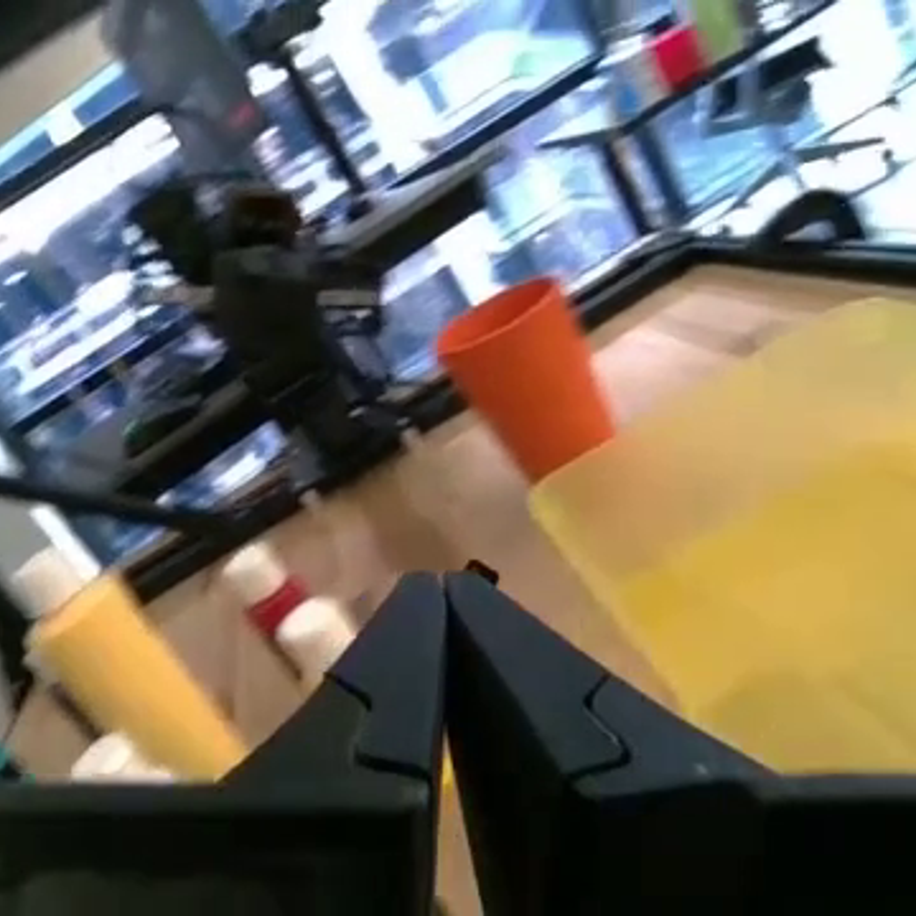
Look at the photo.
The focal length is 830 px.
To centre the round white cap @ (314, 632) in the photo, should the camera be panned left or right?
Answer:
left
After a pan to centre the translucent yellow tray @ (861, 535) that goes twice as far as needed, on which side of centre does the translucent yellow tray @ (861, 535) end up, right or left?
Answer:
left
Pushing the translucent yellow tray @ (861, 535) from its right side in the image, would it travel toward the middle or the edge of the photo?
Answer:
the middle
